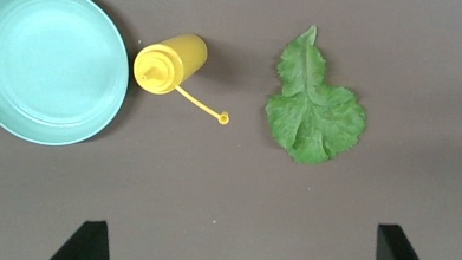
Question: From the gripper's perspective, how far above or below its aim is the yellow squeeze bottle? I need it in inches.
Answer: up by 1.4 inches

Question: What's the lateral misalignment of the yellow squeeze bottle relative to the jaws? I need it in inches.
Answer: left by 3.3 inches

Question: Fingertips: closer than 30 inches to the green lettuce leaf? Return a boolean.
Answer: true

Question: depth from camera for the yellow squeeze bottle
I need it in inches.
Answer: approx. 16.5 inches

